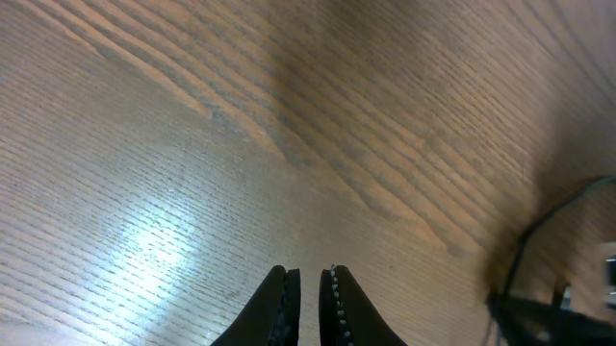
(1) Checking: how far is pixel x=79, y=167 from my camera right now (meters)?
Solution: Seen from the camera, pixel x=79, y=167 lies at a depth of 0.205 m.
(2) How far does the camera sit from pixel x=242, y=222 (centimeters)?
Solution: The camera is separated from pixel x=242, y=222 by 23.1 cm.
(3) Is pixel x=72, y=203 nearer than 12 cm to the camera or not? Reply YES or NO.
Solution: NO.
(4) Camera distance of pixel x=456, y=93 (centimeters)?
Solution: Measured from the camera, pixel x=456, y=93 is 25.2 cm away.
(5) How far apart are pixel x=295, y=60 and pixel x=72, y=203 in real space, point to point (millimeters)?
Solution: A straight line from pixel x=295, y=60 to pixel x=72, y=203 would be 180 mm long.
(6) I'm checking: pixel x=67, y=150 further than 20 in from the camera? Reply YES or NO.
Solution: NO.
